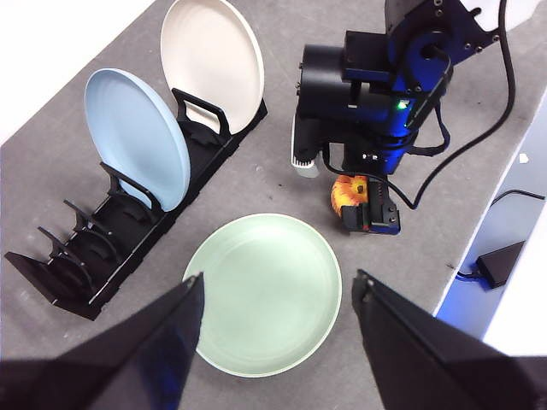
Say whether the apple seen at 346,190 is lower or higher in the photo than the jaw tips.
Higher
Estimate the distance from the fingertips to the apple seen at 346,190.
349 mm
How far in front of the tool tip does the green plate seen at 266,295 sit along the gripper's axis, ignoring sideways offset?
300 mm
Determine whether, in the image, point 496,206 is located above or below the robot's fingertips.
Above
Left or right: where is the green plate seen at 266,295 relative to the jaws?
Left
